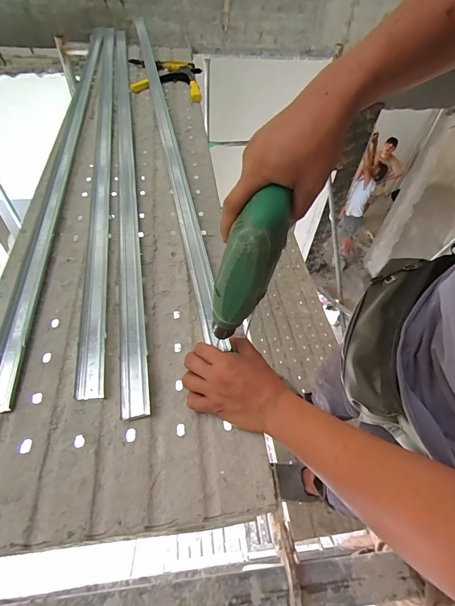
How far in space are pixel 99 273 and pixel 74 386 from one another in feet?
0.716

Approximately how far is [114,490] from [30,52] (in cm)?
197.3

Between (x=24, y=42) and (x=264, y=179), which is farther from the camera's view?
(x=24, y=42)

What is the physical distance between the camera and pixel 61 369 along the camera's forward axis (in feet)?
1.520

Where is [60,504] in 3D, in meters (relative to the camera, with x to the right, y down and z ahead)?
(-0.184, 0.222, 0.359)

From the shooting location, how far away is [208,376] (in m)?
0.415

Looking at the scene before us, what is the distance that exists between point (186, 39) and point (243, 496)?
1.985 m

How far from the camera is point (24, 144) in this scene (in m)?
1.735

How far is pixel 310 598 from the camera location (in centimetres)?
31.9

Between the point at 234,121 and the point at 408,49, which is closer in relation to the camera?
the point at 408,49

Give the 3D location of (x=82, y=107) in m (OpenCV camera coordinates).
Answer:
(-0.421, -0.568, 0.946)

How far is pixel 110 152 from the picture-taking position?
83.1 centimetres

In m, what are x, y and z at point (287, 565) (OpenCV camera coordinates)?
(0.059, 0.262, 0.326)

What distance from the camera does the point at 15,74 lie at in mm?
1430

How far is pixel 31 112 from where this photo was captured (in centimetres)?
159.6

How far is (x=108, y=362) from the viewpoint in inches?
18.72

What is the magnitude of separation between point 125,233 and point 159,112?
20.63 inches

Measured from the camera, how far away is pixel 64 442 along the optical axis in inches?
15.82

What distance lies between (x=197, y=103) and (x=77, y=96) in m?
0.357

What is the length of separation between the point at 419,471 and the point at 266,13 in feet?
6.761

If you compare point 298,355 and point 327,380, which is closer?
point 327,380

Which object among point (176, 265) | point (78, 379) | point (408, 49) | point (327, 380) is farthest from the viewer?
point (327, 380)

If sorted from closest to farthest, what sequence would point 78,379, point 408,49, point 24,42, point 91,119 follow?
point 408,49 → point 78,379 → point 91,119 → point 24,42
